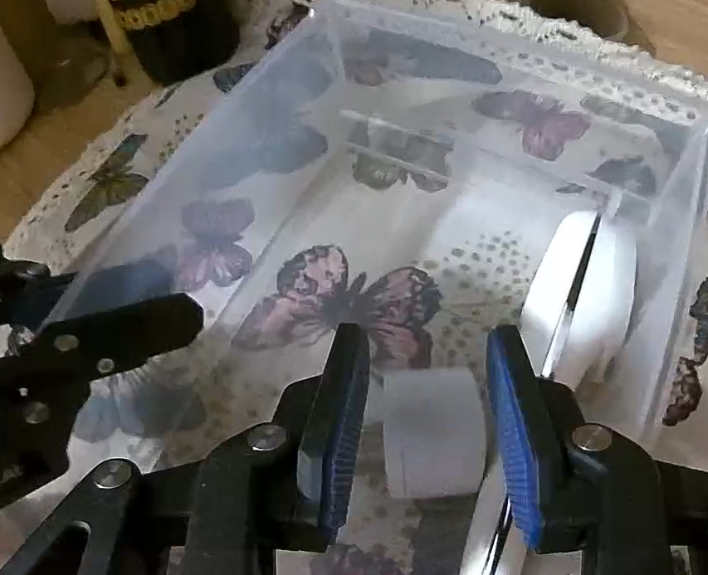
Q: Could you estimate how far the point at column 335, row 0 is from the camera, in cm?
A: about 18.0 cm
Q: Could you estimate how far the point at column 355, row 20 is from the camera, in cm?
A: about 18.3 cm
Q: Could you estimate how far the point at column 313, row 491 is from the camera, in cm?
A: about 7.7 cm
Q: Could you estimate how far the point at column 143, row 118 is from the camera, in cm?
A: about 27.7 cm
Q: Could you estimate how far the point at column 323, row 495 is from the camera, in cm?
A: about 7.6 cm
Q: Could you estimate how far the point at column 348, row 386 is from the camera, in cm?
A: about 9.9 cm
